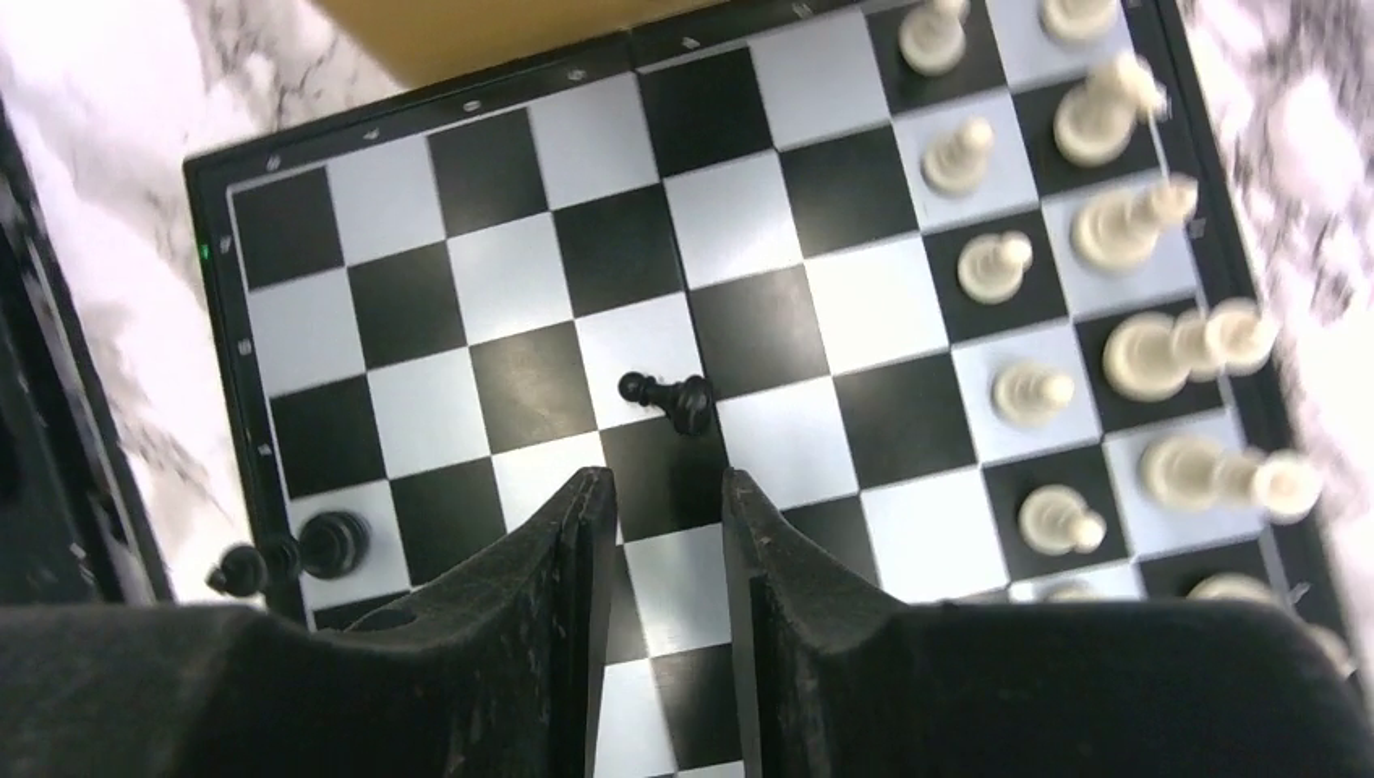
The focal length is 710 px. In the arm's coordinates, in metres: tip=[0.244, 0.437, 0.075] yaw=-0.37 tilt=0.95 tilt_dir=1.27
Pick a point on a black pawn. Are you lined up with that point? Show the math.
Black pawn: at (684, 397)
Spot straight below the gripper: (687, 474)
Error right in the image: about 0.000 m
Error up in the image: about 0.020 m
Image right, in the arm's axes = (cos(yaw), sin(yaw)) = (cos(-0.37), sin(-0.37)) = (0.932, -0.362)
Image up, in the arm's axes = (-sin(yaw), cos(yaw)) = (0.362, 0.932)
Move = error right * image right + error up * image up = 0.000 * (0.932, -0.362) + 0.020 * (0.362, 0.932) = (0.007, 0.019) m
Target = tip + move = (0.244, 0.437) + (0.007, 0.019) = (0.251, 0.456) m
Distance to move = sqrt(0.007^2 + 0.019^2) = 0.02025 m
Lined up (within 0.02 m)? 0.02025 >= 0.02, so no
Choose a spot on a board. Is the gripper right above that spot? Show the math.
Board: at (642, 203)
Spot straight below the gripper: (687, 474)
Error right in the image: about -0.011 m
Error up in the image: about 0.074 m
Image right, in the arm's axes = (cos(yaw), sin(yaw)) = (cos(-0.37), sin(-0.37)) = (0.932, -0.362)
Image up, in the arm's axes = (-sin(yaw), cos(yaw)) = (0.362, 0.932)
Move = error right * image right + error up * image up = -0.011 * (0.932, -0.362) + 0.074 * (0.362, 0.932) = (0.017, 0.073) m
Target = tip + move = (0.244, 0.437) + (0.017, 0.073) = (0.261, 0.510) m
Distance to move = sqrt(0.017^2 + 0.073^2) = 0.075 m
Lined up (within 0.02 m)? 0.075 >= 0.02, so no
